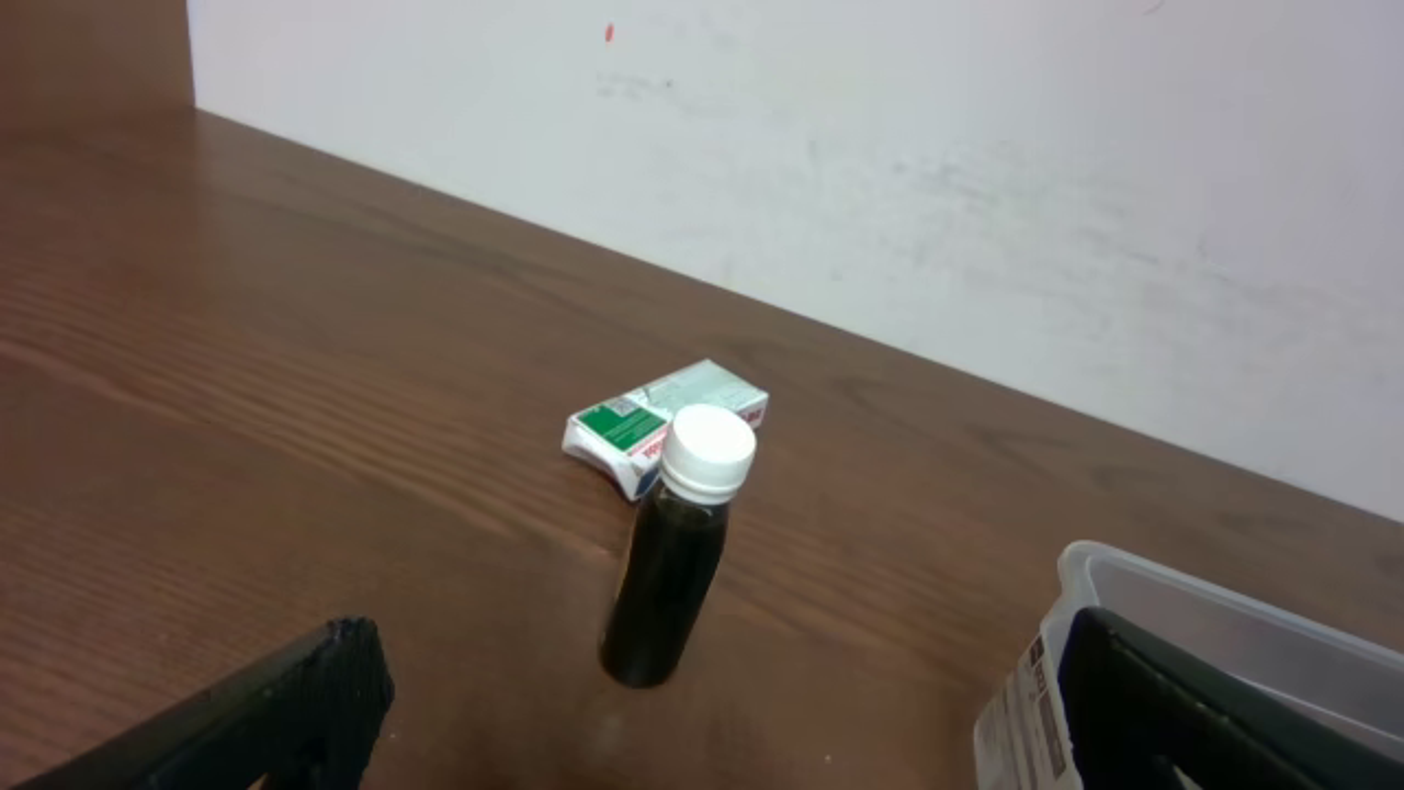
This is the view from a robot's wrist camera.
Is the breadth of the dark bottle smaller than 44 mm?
Yes.

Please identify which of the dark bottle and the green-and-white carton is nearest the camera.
dark bottle

